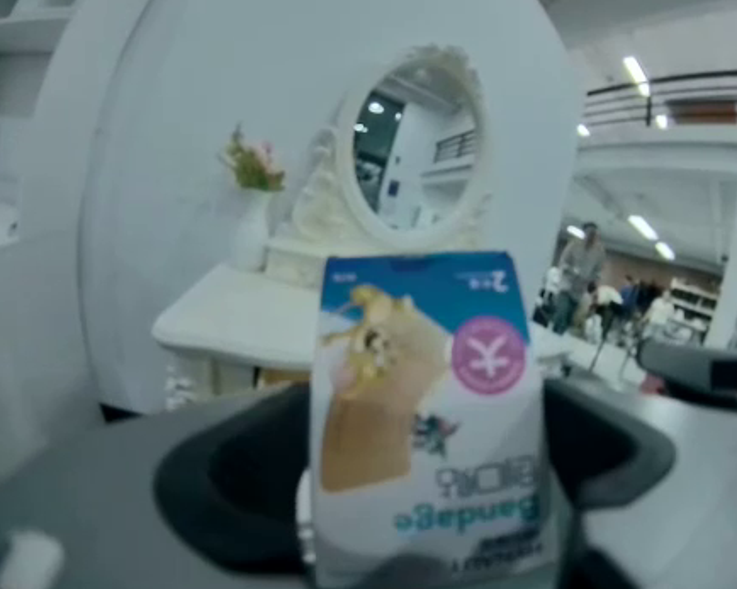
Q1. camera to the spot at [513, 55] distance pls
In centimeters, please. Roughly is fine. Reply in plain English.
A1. The spot at [513, 55] is at a depth of 65 centimeters.

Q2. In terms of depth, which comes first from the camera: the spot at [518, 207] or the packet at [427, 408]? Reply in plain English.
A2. Weighing the spot at [518, 207] against the packet at [427, 408] for camera distance, the nearer is the packet at [427, 408].

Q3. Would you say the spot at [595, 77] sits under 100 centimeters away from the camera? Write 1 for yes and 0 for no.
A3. 0

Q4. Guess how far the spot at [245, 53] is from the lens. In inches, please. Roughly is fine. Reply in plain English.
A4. The spot at [245, 53] is at a depth of 20 inches.

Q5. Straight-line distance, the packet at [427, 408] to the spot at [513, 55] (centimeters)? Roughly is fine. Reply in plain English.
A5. From the packet at [427, 408] to the spot at [513, 55] it is 126 centimeters.

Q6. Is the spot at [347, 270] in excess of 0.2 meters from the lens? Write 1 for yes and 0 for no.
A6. 0

